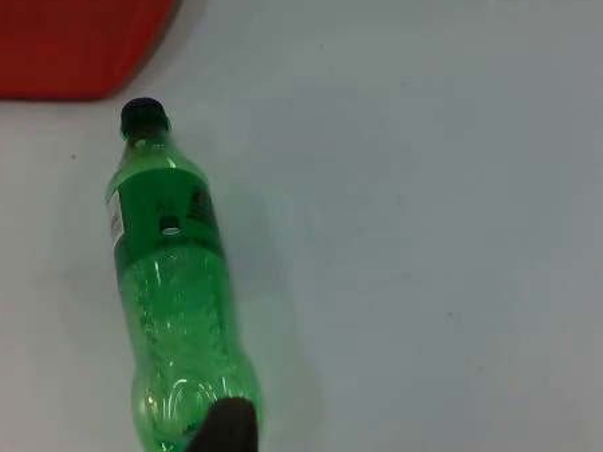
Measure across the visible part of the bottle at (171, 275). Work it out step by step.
True span ≈ 5.5 cm
Opposite edges: (120, 288), (224, 262)
Span in pixels = √((224 − 120)² + (288 − 262)²) = 107 px
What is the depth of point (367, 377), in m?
0.439
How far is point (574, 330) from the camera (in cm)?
45.1
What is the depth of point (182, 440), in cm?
35.8
